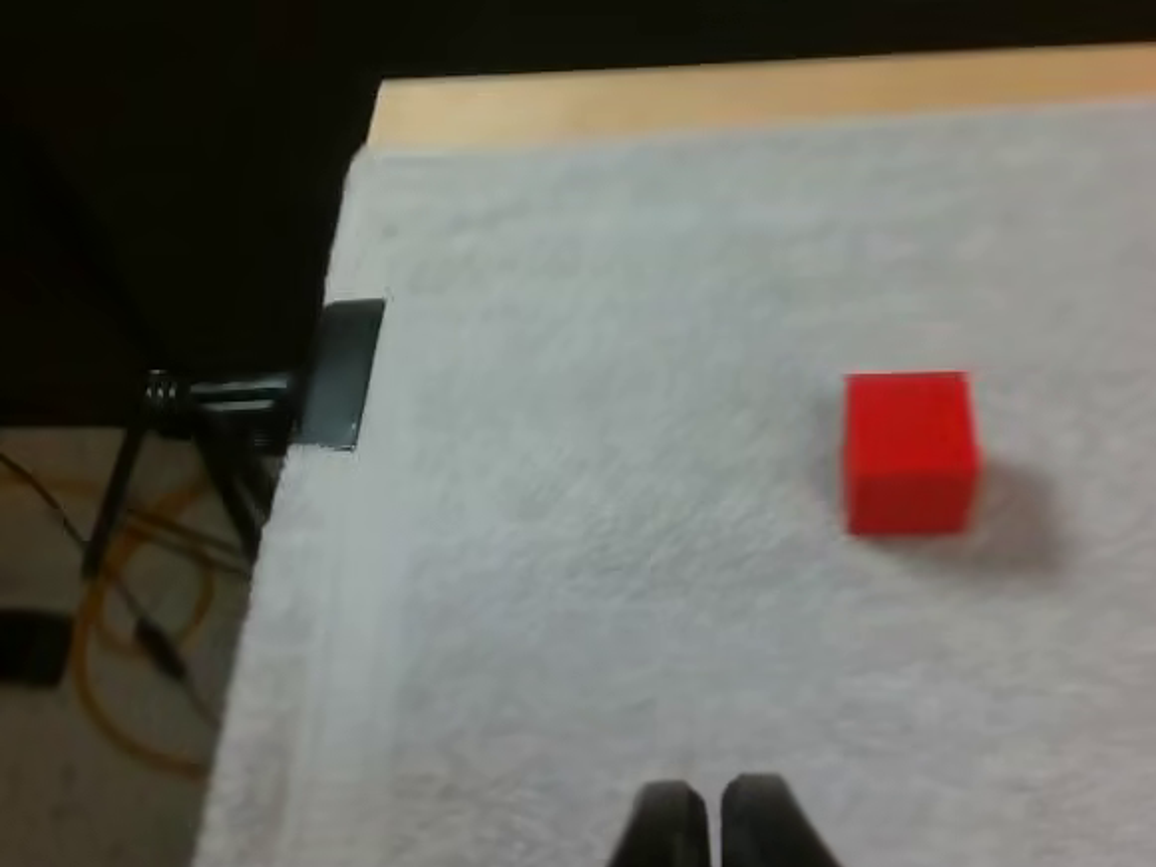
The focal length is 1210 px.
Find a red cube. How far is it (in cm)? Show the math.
Position in the image: (912, 458)
Endpoints: (911, 372), (911, 533)
Apparent span = 533 - 372 = 161 px
Actual span ~ 5.0 cm
Distance from the camera = focal length * actual span / apparent span = 1210 * 5.0 / 161 = 37.6 cm
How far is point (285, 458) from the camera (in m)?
0.428
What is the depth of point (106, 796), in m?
1.215
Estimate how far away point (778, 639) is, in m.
0.367
